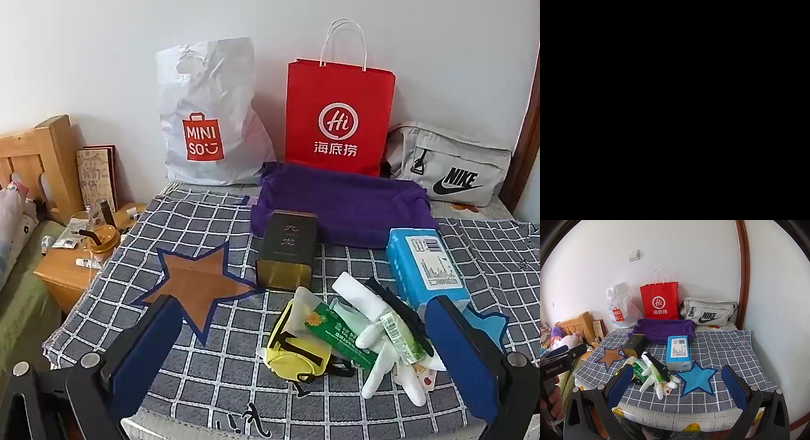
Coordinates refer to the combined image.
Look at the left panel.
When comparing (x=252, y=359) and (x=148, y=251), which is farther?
(x=148, y=251)

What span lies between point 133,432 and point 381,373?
303mm

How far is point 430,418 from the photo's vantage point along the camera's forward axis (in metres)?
0.247

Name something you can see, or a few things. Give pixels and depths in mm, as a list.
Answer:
- cluttered nightstand (73, 265): 676 mm
- yellow pouch (292, 352): 307 mm
- red paper bag (340, 118): 587 mm
- blue tissue pack (427, 260): 392 mm
- grey waist bag (451, 165): 582 mm
- green packet (347, 335): 335 mm

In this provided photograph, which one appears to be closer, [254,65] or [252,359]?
[252,359]

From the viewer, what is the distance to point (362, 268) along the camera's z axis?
0.462 metres

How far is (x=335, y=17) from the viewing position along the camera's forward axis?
55.6 centimetres

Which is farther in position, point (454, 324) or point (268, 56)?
point (268, 56)

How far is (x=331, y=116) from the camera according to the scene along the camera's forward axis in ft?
1.926

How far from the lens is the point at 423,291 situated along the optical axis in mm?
347

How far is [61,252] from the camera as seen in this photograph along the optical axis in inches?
27.90

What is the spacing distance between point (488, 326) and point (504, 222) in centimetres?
37.4

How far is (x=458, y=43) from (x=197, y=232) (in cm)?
77.6

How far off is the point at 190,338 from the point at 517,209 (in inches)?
38.54

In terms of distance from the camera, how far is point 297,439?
246 mm

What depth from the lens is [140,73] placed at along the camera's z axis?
688 millimetres

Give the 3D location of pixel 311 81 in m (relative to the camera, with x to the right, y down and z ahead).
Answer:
(0.081, -0.286, 0.551)

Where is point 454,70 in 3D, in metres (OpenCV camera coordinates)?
(0.472, -0.395, 0.573)
